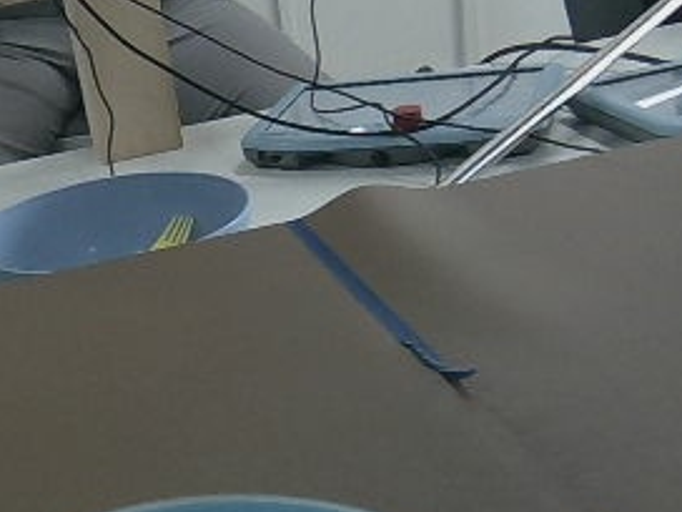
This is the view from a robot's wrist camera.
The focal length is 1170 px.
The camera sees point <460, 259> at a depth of 63.7 cm.
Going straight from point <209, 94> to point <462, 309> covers 102.0 cm.
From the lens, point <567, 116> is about 121.5 cm away.
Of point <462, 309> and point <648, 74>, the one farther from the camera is point <648, 74>.
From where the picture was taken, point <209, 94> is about 154.1 cm away.
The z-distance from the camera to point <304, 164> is 115.9 cm.
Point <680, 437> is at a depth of 45.3 cm.
